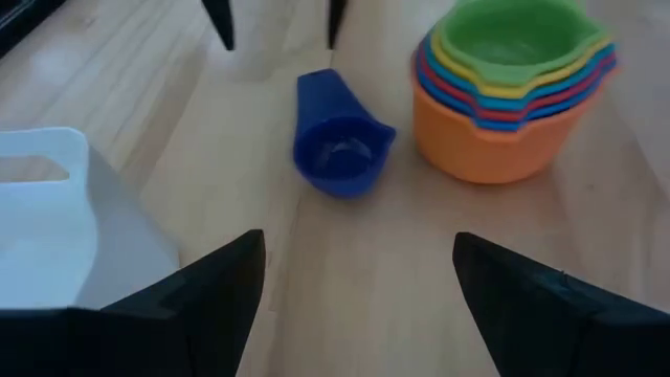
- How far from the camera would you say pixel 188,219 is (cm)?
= 19.8
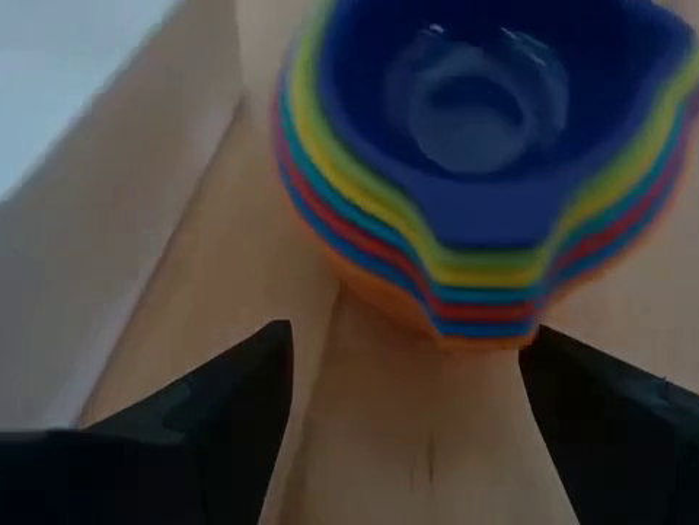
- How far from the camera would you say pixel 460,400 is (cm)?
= 11.9
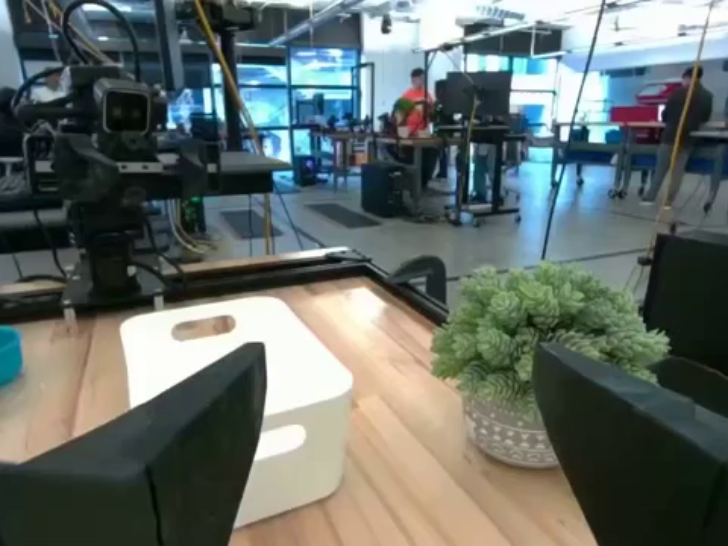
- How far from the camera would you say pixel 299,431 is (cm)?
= 30.9
